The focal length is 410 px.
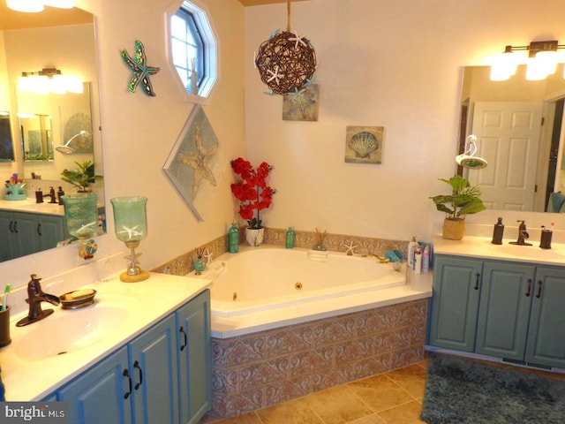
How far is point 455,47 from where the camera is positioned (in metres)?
3.22

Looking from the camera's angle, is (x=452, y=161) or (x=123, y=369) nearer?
(x=123, y=369)

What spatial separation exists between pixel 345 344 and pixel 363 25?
8.35ft

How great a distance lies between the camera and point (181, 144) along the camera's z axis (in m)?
2.79

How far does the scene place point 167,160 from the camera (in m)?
2.68

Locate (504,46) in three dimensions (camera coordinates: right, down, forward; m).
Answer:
(1.70, -1.27, 3.12)

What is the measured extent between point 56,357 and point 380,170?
2.83m

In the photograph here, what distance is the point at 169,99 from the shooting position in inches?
104

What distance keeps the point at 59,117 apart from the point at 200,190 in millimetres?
1290

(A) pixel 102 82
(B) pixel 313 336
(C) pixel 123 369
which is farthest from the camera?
(B) pixel 313 336

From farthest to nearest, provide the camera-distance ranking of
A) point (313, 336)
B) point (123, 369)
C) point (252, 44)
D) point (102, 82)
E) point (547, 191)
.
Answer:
1. point (252, 44)
2. point (547, 191)
3. point (313, 336)
4. point (102, 82)
5. point (123, 369)

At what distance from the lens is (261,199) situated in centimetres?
383

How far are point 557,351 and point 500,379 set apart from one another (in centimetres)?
43

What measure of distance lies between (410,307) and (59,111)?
2.47m

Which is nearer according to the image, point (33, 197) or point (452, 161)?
point (33, 197)

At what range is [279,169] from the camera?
383cm

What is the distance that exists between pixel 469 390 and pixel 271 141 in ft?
8.29

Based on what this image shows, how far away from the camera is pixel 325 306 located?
2650mm

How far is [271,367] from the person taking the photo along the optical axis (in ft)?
8.06

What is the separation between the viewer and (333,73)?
353cm

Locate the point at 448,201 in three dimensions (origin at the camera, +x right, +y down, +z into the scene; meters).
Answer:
(1.30, -0.08, 3.21)

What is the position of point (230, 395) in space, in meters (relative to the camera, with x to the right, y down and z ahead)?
(-0.30, 1.07, 2.38)

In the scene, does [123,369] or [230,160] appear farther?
[230,160]
